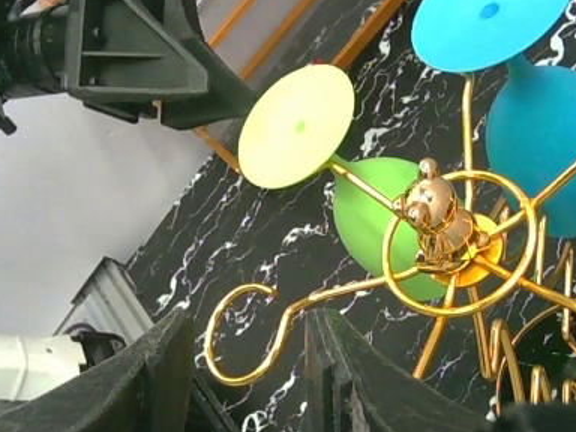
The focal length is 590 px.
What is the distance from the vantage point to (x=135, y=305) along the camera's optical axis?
0.847 meters

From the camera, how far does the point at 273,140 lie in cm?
32.6

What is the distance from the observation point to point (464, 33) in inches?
11.06

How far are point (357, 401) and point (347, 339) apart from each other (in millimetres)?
29

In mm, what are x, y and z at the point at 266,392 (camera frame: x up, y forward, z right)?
(-193, 636, -24)

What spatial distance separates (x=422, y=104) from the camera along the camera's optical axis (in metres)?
0.686

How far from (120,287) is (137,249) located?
91mm

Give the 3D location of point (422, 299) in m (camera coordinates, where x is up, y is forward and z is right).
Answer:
(-0.058, 0.405, 0.093)

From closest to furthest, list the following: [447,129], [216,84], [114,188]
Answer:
[216,84]
[447,129]
[114,188]

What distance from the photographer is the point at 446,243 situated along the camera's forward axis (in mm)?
233

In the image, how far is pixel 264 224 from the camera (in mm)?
757

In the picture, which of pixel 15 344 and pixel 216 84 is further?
pixel 15 344

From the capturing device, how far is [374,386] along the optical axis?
0.091 meters

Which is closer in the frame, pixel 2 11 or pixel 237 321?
pixel 2 11

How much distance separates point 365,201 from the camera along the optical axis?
35.3 cm

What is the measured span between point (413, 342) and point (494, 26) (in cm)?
35.5

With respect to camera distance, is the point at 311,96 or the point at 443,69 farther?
the point at 311,96

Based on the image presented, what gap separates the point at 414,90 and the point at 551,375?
37.2 cm

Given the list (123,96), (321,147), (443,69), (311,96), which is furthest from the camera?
(123,96)

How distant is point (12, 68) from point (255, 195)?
1.382ft

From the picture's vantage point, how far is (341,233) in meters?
0.386

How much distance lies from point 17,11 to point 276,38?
0.538m

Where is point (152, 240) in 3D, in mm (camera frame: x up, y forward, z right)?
(-38, 894, -206)
